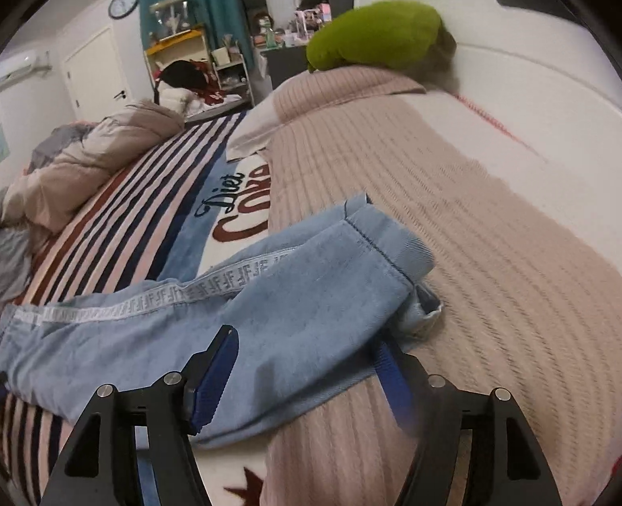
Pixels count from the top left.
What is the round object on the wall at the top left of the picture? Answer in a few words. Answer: A wall clock
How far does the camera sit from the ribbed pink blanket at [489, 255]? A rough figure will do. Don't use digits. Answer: Fourteen centimetres.
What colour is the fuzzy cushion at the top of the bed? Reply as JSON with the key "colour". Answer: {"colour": "green"}
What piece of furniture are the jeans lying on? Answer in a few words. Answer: A bed
